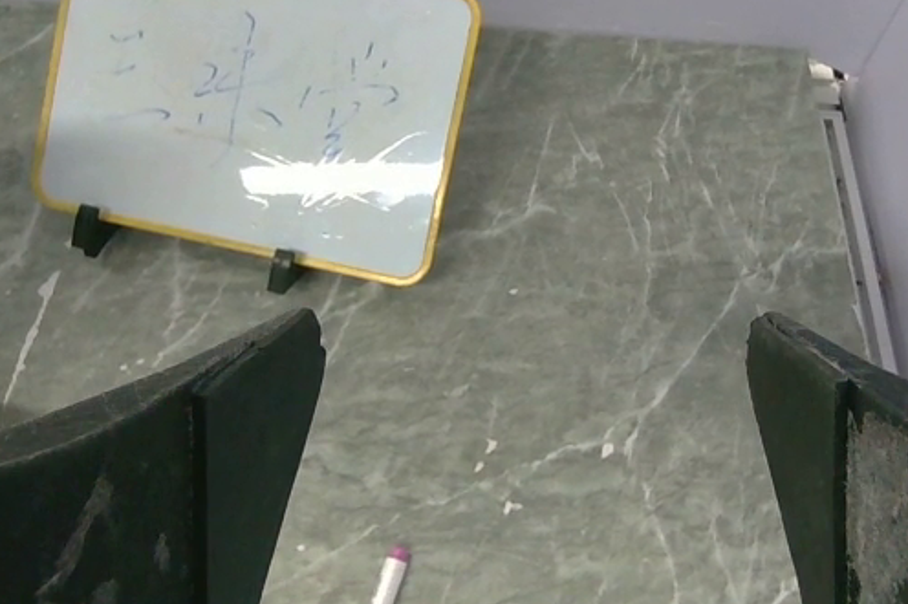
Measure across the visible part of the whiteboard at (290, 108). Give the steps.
Physical size ≈ 30.0 cm
Endpoints: (51, 60), (455, 142)
Apparent size = sqrt((455 - 51)^2 + (142 - 60)^2) = 412 px
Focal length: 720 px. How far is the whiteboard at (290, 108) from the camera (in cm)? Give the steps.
Distance from the camera = focal length * physical size / apparent size = 720 * 30.0 / 412 = 52.4 cm
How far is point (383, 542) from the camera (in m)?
0.446
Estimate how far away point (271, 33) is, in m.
0.505
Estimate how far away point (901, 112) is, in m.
0.608
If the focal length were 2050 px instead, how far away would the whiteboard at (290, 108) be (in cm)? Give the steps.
Distance from the camera = focal length * physical size / apparent size = 2050 * 30.0 / 412 = 149.3 cm
